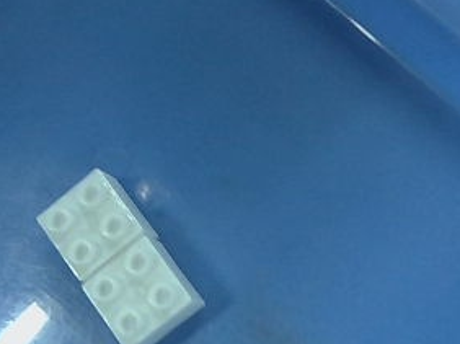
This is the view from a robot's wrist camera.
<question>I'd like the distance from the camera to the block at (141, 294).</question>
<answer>Approx. 28.3cm.</answer>
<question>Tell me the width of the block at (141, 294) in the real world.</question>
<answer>Approx. 3.4cm.</answer>
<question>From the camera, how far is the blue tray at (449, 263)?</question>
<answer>Approx. 27.8cm.</answer>
